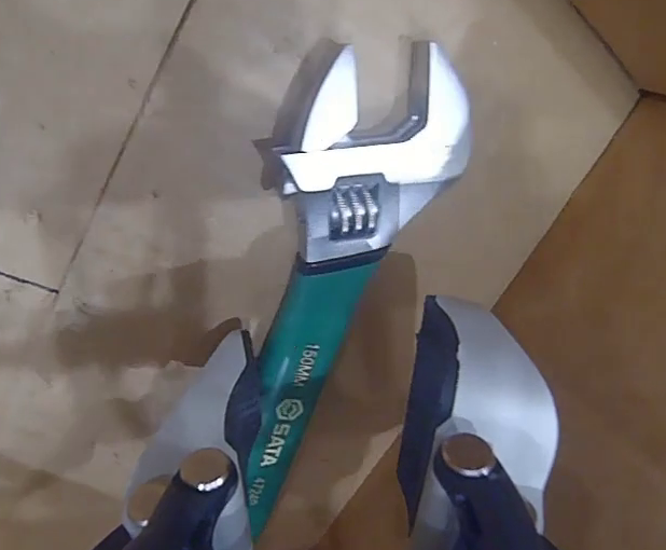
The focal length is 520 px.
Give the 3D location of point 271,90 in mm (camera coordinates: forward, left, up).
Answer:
(123, 15, 41)

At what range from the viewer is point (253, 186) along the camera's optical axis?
13.2 centimetres

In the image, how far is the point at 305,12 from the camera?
0.390ft

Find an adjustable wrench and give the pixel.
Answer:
(365, 161)

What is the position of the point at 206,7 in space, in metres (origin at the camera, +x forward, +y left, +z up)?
(0.113, 0.027, 0.054)

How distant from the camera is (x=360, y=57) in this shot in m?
0.122

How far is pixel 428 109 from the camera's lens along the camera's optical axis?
5.06 inches

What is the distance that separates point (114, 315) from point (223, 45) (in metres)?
0.070

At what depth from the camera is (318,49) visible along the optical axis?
0.119 meters

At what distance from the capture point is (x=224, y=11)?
11.5cm

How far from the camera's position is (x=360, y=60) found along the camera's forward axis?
12.2cm

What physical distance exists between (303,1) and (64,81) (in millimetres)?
52

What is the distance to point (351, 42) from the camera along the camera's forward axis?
120 mm
